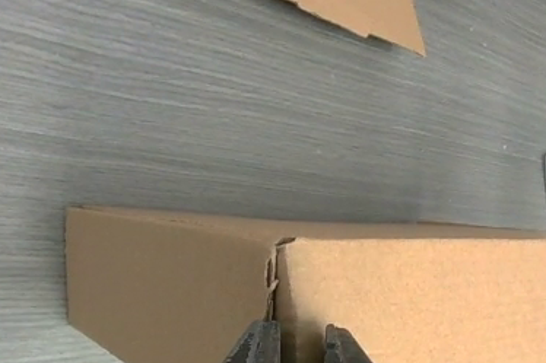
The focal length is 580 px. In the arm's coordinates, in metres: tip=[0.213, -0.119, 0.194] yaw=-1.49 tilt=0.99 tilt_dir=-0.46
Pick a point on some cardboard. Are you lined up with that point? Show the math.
Cardboard: pixel (481, 319)
Where the gripper would land, going straight down: (299, 335)
Gap right in the picture ~ 0.075 m
Gap up in the picture ~ -0.004 m
Picture right, in the arm's axes = (cos(yaw), sin(yaw)) = (cos(-1.49), sin(-1.49)) = (0.081, -0.997)
Picture up, in the arm's axes = (-sin(yaw), cos(yaw)) = (0.997, 0.081)
Move = gap right * picture right + gap up * picture up = 0.075 * (0.081, -0.997) + (-0.004) * (0.997, 0.081) = (0.002, -0.075) m
Target = tip + move = (0.213, -0.119) + (0.002, -0.075) = (0.215, -0.194) m
Distance to move = sqrt(0.002**2 + (-0.075)**2) = 0.075 m
Lined up (within 0.02 m)? 0.075 >= 0.02, so no
